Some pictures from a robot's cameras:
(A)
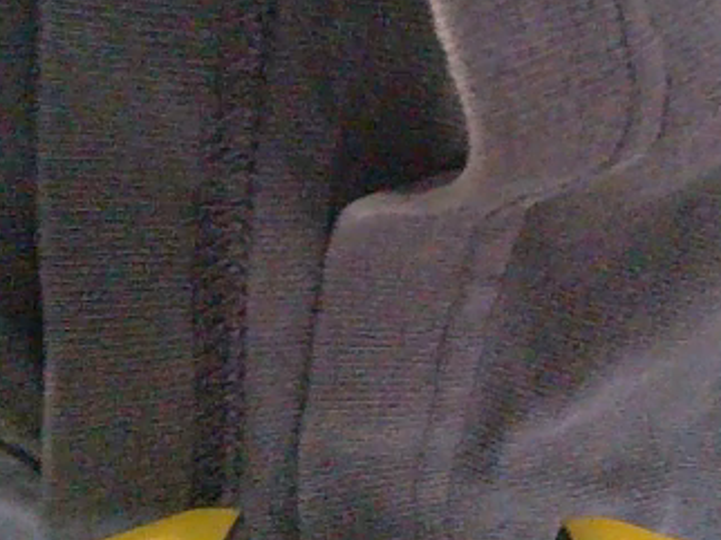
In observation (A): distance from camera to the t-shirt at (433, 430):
10.9 cm
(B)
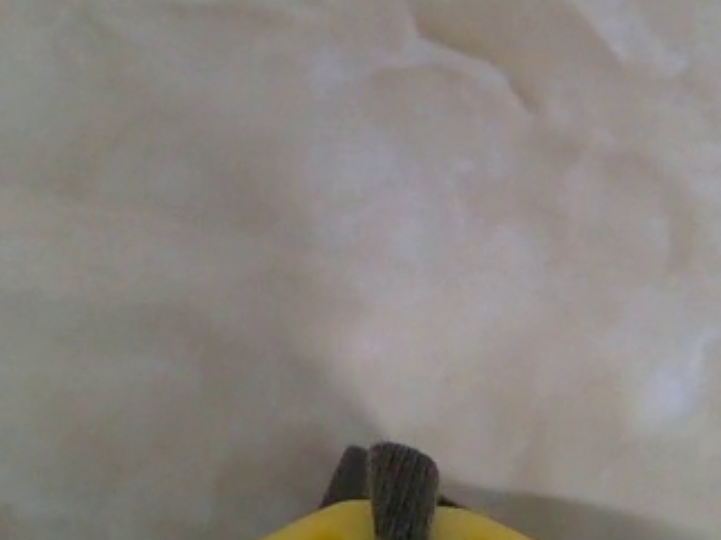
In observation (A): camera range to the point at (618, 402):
11.8 cm
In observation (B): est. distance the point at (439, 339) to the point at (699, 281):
5.8 cm
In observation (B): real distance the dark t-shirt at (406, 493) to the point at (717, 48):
14.6 cm
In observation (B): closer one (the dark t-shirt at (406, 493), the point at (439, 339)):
The dark t-shirt at (406, 493)
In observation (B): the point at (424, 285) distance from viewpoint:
16.4 cm
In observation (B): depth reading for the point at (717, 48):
18.7 cm
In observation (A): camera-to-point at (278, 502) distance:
11.0 cm
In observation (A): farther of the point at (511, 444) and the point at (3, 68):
The point at (511, 444)
